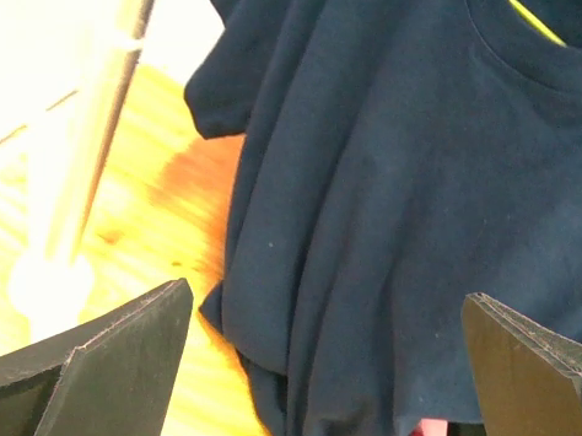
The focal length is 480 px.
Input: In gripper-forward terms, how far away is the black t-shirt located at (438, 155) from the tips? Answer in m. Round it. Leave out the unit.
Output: 0.15
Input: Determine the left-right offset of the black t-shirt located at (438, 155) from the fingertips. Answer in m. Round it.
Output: 0.07 to the right
